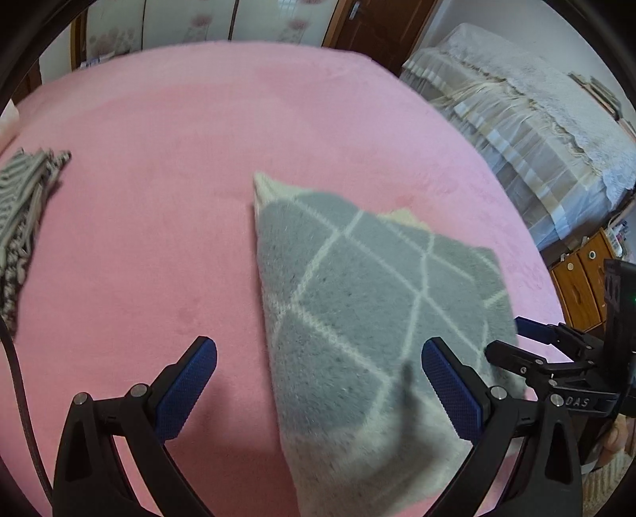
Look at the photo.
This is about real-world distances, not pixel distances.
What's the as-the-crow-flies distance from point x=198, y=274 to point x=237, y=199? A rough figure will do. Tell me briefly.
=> They're about 10 cm apart.
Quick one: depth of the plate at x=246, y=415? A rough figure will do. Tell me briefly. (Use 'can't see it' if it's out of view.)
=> can't see it
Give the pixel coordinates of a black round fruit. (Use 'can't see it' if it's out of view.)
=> can't see it
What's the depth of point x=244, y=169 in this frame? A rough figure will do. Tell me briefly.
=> That's 28 cm.
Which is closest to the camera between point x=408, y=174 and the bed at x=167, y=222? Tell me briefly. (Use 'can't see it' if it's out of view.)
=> Closer: the bed at x=167, y=222
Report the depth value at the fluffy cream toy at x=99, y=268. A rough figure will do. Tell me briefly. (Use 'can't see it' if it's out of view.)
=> can't see it
